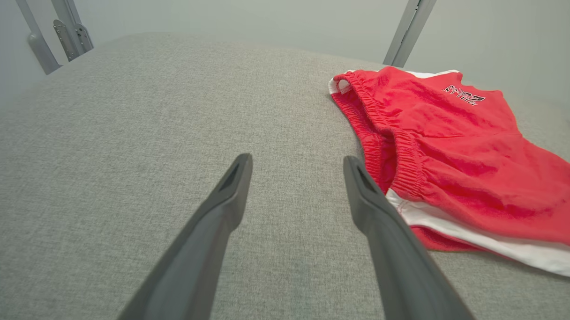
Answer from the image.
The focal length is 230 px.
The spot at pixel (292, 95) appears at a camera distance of 266 millimeters.
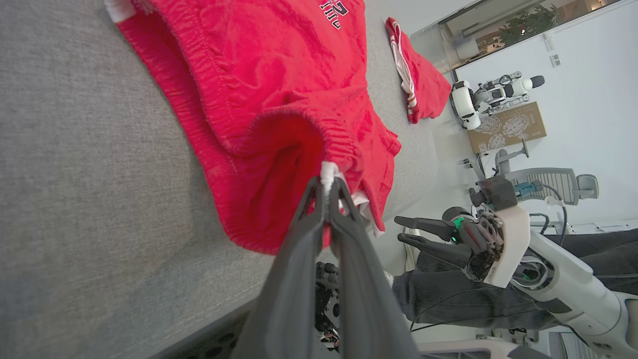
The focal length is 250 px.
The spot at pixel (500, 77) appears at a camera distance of 2613 millimeters.
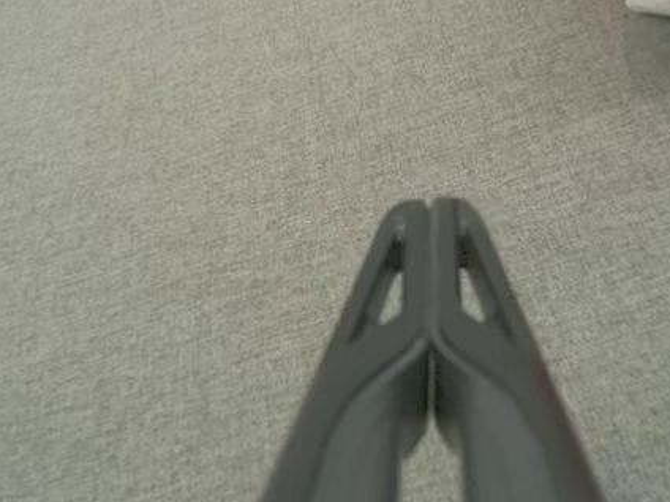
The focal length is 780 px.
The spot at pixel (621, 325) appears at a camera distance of 155 millimeters.
